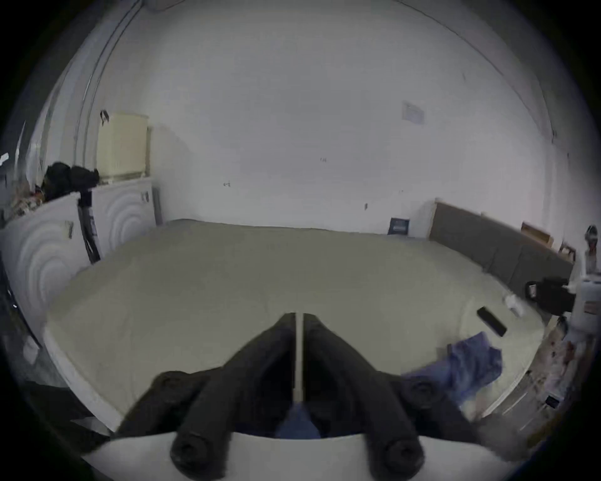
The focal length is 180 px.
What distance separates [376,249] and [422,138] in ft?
3.28

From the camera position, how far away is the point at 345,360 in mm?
62

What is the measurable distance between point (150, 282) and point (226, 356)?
39.8cm

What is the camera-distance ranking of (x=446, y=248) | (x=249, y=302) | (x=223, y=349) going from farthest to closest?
(x=446, y=248)
(x=249, y=302)
(x=223, y=349)

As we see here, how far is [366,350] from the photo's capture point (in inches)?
12.88

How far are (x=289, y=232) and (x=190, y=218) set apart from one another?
0.81m

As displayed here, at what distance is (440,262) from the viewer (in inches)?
29.40

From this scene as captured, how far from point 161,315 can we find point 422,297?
805mm

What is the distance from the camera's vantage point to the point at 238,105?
0.93 metres

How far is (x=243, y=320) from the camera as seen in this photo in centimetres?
38.7

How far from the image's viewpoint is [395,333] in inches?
14.54

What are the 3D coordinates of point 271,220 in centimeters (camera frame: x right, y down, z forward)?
(-20.6, -14.4, 122.7)

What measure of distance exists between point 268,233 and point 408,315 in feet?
2.71

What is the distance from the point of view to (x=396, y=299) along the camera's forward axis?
0.50m

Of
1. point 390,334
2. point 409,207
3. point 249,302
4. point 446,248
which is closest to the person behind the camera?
point 390,334

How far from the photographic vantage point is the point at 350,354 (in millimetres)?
66

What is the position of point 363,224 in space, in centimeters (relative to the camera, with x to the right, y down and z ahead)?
(45.8, -11.9, 125.3)

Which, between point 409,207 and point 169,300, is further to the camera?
point 409,207

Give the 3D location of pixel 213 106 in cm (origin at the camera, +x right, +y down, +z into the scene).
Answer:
(-61.9, -94.9, 91.8)

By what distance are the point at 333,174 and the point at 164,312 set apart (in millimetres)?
1157

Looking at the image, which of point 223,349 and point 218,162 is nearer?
point 223,349

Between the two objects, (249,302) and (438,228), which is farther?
(438,228)

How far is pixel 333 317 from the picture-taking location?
425 mm
